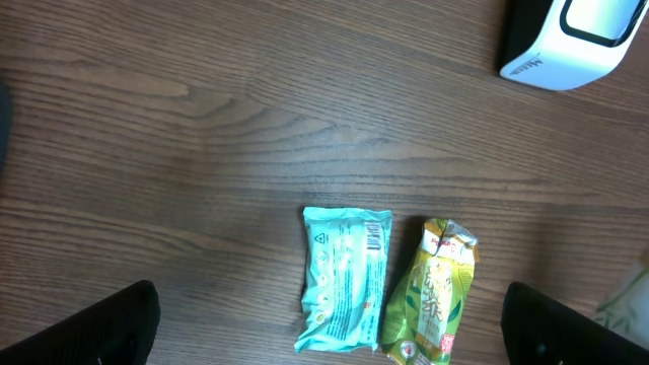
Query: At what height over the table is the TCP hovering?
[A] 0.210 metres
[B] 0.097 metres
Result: A
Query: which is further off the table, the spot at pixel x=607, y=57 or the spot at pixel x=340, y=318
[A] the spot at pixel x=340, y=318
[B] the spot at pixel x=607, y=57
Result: B
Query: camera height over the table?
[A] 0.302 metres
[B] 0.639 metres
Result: A
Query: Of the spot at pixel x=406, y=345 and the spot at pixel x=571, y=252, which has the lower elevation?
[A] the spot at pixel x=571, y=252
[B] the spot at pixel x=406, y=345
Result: A
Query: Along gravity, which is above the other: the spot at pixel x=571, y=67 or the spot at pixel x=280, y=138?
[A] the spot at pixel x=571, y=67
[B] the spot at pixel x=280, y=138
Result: A
